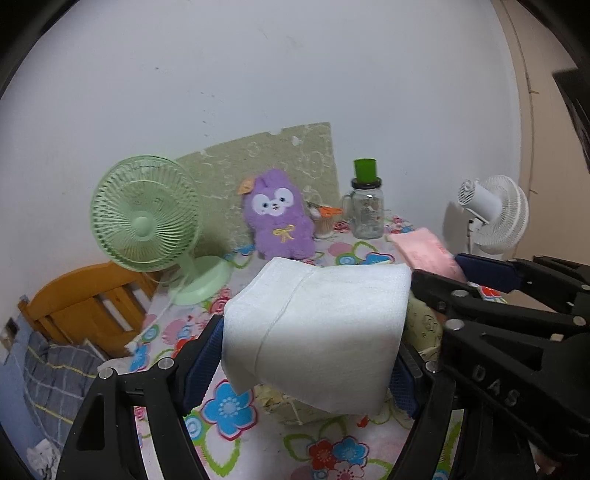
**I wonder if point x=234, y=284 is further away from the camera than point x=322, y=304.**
yes

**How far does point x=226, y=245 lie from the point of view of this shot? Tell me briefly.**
60.2 cm or so.

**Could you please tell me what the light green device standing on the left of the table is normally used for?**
Blowing cool air

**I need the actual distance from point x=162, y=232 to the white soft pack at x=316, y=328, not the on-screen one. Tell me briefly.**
About 33.7 cm.

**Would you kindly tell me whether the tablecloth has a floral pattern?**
Yes, the tablecloth is decorated with colourful flowers.

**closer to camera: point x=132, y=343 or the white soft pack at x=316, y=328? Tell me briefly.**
The white soft pack at x=316, y=328 is closer.

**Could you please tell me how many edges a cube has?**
A cube has twelve edges.

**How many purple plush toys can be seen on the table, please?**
Just one

